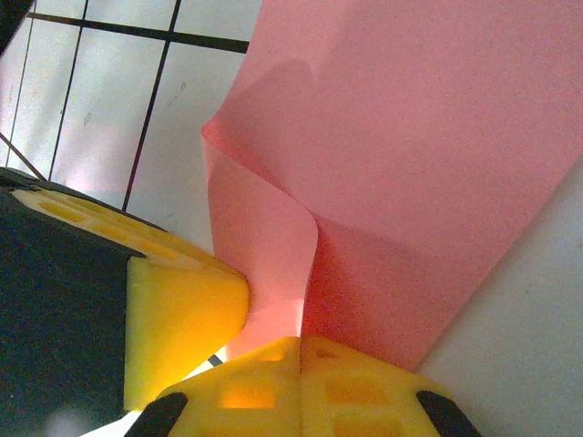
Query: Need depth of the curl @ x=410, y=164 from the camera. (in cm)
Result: ~8.2 centimeters.
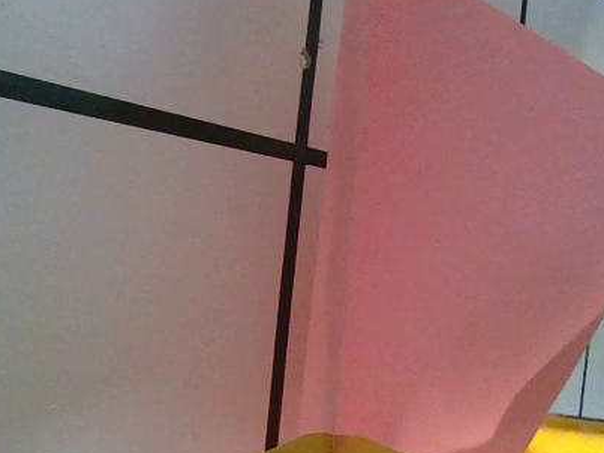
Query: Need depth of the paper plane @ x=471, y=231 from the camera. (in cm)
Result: ~16.7 centimeters.
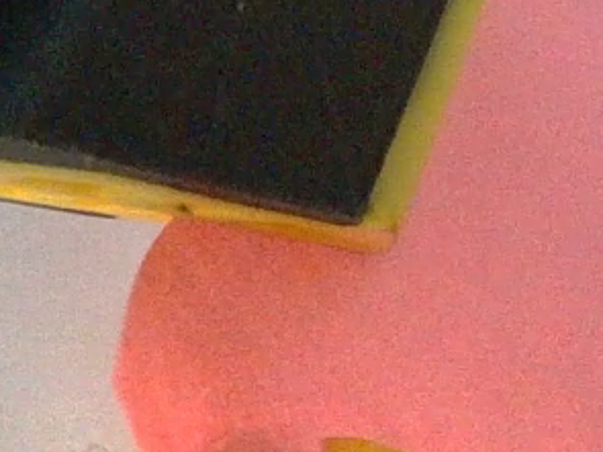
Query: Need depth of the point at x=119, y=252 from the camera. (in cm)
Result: ~15.0 centimeters.
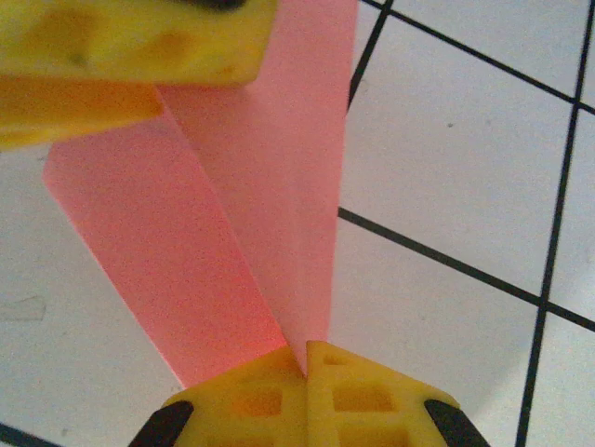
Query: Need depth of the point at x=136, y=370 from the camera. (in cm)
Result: ~10.9 centimeters.
